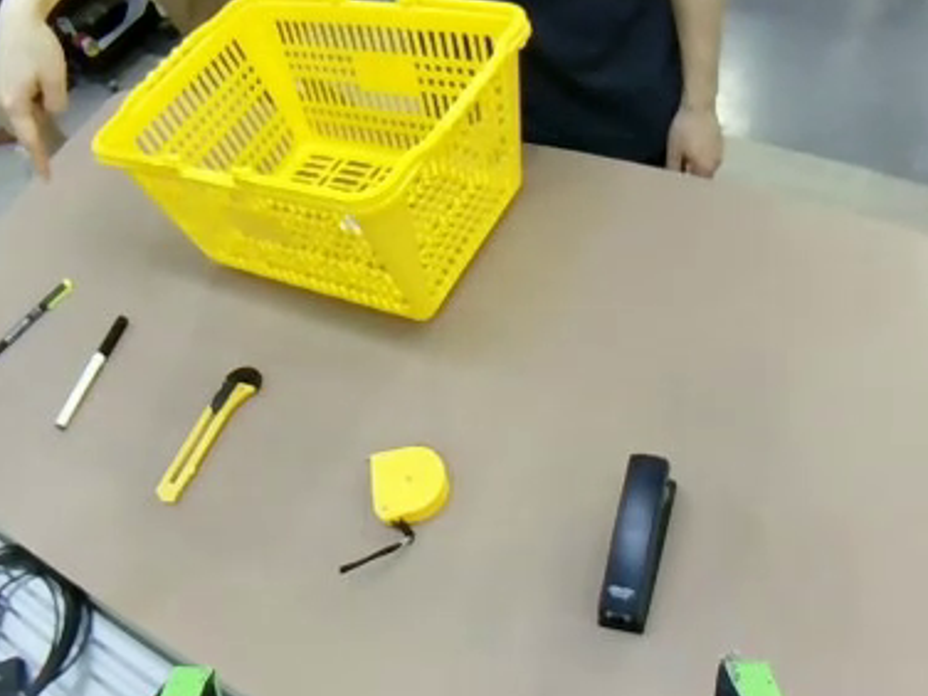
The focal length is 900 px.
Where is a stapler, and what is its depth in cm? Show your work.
Pixel: (640, 539)
Endpoints: (620, 631), (655, 454)
Size in the image = √((655 − 620)² + (631 − 454)²) = 180 px
Physical size ≈ 12.1 cm
Distance = focal length × physical size / size in the image = 900 × 12.1 / 180 = 60.5 cm
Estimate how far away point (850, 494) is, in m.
0.607
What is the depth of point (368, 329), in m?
0.804
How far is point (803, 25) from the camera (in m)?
2.346
